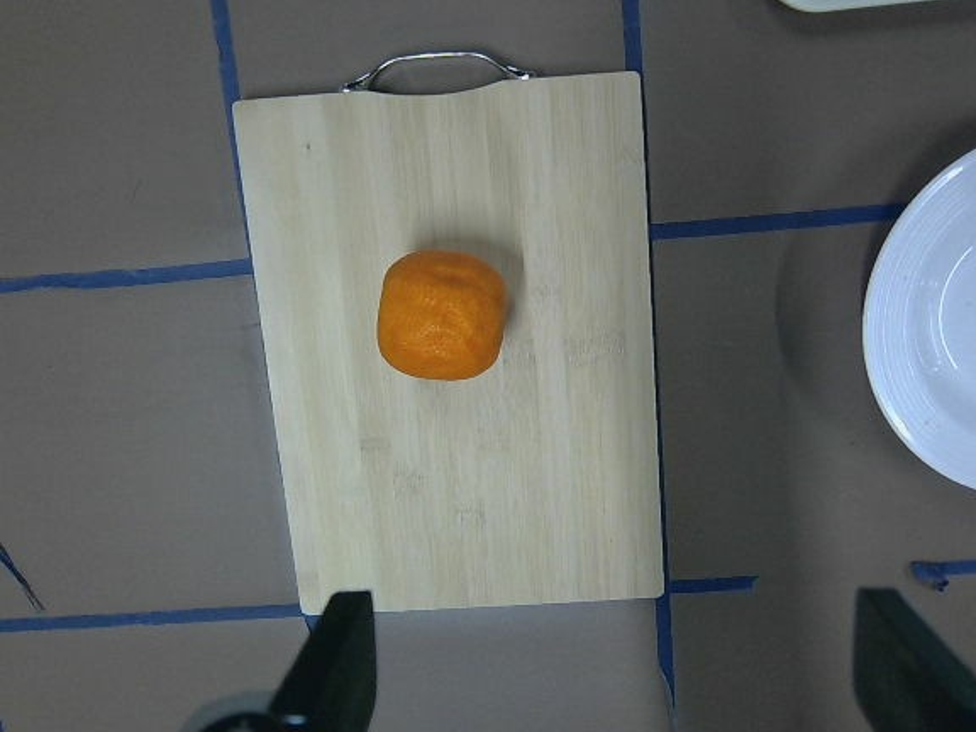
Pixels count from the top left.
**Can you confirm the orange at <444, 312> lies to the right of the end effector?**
No

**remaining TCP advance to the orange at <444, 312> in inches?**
Approximately 10.4 inches

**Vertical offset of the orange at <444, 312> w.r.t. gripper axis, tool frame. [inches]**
Up: 1.5 inches

